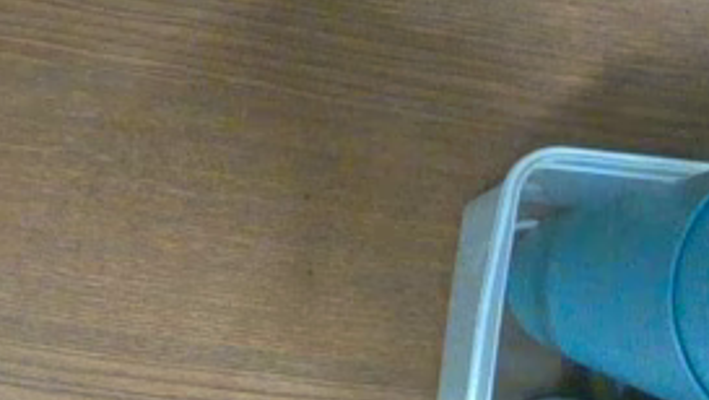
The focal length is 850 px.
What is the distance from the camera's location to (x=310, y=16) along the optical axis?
0.43 metres

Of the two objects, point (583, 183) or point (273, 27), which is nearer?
point (583, 183)

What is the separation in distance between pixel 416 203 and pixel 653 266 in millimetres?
175

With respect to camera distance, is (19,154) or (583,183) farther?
(19,154)

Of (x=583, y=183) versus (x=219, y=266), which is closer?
(x=583, y=183)

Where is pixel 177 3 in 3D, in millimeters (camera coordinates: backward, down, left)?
(-423, -99, 90)

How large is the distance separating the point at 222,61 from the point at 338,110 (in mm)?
64

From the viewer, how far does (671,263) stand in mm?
256

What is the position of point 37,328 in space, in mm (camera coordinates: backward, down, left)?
(-396, 64, 157)

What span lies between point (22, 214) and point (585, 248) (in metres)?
0.26

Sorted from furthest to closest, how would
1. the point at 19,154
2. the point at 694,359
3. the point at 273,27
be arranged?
1. the point at 273,27
2. the point at 19,154
3. the point at 694,359

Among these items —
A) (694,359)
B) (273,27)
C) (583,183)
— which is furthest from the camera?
(273,27)

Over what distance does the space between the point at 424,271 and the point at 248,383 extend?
103mm

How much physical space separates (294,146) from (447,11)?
103 mm

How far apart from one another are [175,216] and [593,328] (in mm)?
200

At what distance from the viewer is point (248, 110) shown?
42.3 centimetres

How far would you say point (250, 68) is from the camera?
425 mm

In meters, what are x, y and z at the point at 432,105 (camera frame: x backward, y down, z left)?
(-0.437, -0.047, -0.036)

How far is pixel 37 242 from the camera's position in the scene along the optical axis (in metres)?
0.40

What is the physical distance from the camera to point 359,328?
0.42 metres

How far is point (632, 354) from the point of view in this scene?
0.29 metres

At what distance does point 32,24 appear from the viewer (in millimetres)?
410

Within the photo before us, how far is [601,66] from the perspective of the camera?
452 mm
